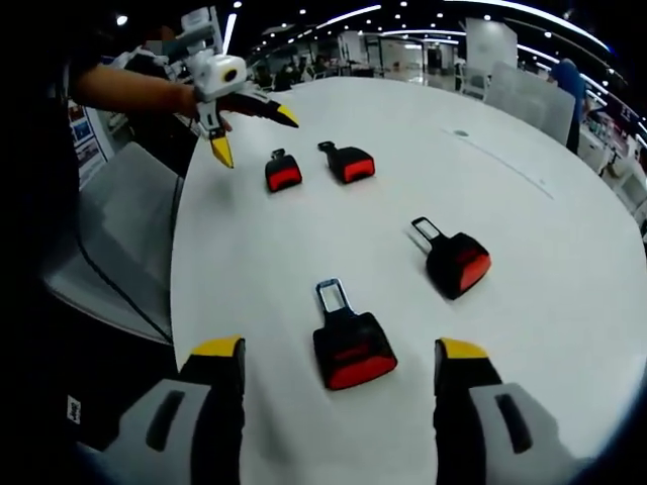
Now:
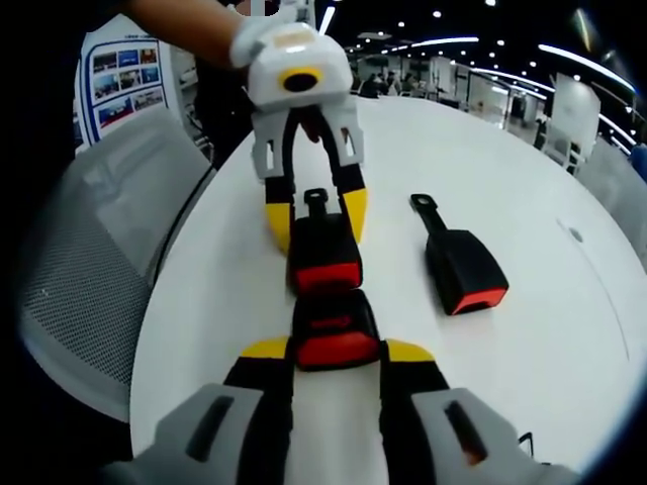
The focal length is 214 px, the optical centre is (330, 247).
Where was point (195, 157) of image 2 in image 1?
[166, 171]
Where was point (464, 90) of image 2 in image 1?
[376, 56]
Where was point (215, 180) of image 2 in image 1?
[187, 182]
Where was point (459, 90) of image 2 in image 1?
[371, 57]
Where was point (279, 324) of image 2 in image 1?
[259, 216]
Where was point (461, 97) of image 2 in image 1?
[375, 63]
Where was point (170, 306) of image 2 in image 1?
[189, 245]
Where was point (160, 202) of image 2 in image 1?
[153, 205]
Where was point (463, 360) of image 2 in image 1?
[361, 198]
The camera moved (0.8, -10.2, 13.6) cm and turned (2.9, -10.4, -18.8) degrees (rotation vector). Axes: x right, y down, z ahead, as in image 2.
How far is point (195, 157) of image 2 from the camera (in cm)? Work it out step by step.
Match in image 1: (166, 171)
Lens distortion: too large to triangulate
Depth: about 32.2 cm
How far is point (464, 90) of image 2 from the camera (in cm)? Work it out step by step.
Match in image 1: (376, 56)
Lens distortion: too large to triangulate
Depth: about 369.0 cm
